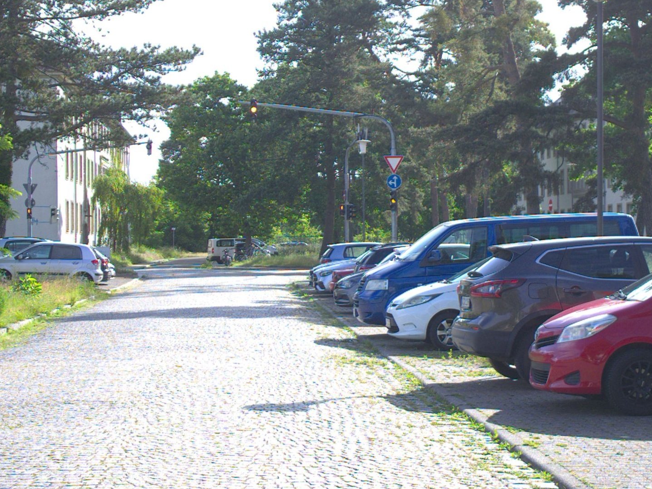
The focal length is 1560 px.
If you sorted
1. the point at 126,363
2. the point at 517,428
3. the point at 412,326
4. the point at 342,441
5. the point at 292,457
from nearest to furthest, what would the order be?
the point at 292,457
the point at 342,441
the point at 517,428
the point at 126,363
the point at 412,326

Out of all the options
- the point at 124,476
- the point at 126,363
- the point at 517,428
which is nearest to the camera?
the point at 124,476

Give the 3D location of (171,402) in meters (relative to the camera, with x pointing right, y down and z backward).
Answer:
(-1.46, 1.48, -14.70)

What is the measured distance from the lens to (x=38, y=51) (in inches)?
2534

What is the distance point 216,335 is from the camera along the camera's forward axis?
25.7 meters

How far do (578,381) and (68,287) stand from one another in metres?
26.2

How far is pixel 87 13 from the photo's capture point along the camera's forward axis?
70007mm

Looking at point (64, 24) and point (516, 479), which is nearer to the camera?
point (516, 479)

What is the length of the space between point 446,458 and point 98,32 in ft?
205

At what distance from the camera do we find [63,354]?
21.7m

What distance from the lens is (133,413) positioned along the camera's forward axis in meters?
13.8

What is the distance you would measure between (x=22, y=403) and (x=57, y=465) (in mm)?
4370

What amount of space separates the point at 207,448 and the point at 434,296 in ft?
38.1

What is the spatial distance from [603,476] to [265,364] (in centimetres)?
962

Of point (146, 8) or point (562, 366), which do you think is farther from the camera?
point (146, 8)

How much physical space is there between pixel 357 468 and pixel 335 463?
1.11 ft

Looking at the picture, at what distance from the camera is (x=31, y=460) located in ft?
35.8

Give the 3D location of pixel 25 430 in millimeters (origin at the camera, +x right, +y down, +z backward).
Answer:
(-2469, 1519, -12768)

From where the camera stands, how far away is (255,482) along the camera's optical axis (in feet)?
32.3

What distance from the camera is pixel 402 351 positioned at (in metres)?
22.9

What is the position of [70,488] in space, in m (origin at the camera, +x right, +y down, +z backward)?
(-1.56, 1.48, -9.52)

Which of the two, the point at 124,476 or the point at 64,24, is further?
the point at 64,24

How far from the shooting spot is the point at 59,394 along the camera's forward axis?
15796 millimetres
